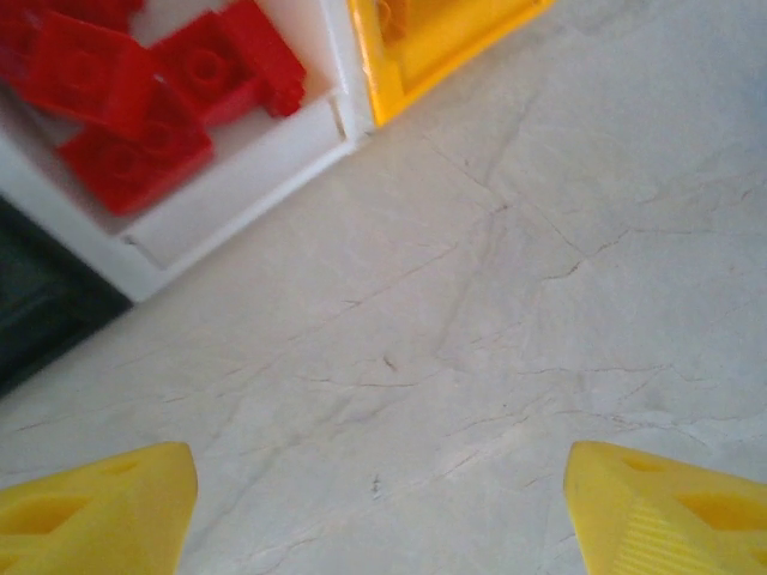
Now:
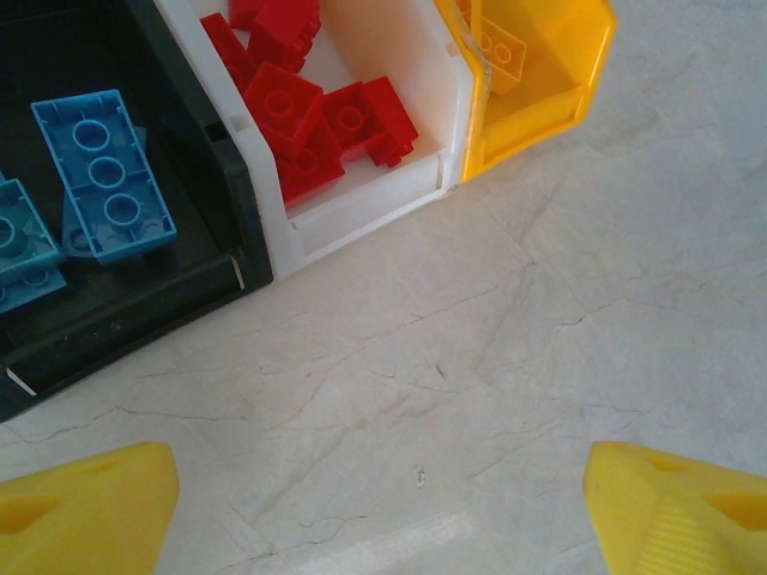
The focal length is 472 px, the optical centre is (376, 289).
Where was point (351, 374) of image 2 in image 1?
[275, 385]
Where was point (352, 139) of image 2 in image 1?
[218, 94]
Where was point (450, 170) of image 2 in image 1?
[350, 115]
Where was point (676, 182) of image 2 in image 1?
[709, 57]
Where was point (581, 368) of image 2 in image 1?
[578, 328]
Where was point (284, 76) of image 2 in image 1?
[80, 29]
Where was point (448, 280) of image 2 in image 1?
[389, 250]
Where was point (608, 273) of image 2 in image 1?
[610, 201]
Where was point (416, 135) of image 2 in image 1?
[303, 73]
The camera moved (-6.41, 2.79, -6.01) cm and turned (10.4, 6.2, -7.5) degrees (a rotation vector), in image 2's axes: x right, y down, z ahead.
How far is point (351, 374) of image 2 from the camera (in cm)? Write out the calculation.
Same point in image 1: (275, 385)
Lens distortion: small
Without the rotation = (275, 385) rotated by (-10.4, -6.2, 7.5) degrees = (194, 464)
Parallax in x = 194 - 351 = -157 px
Pixels from centre = 194 - 376 = -182 px
Depth = (focal length * move right - pixels from centre * move ahead) / parallax = (472 * (-6.41) - (-182) * (-6.01)) / (-157) = (-3025.52 - 1093.82) / (-157) = -4119.34 / (-157) = 26.2 cm
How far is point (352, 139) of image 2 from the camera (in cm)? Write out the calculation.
Same point in image 1: (218, 94)
Lens distortion: small
Without the rotation = (218, 94) rotated by (-10.4, -6.2, 7.5) degrees = (192, 161)
Parallax in x = 192 - 352 = -160 px
Pixels from centre = 192 - 376 = -184 px
Depth = (focal length * move right - pixels from centre * move ahead) / parallax = (472 * (-6.41) - (-184) * (-6.01)) / (-160) = (-3025.52 - 1105.84) / (-160) = -4131.36 / (-160) = 25.8 cm
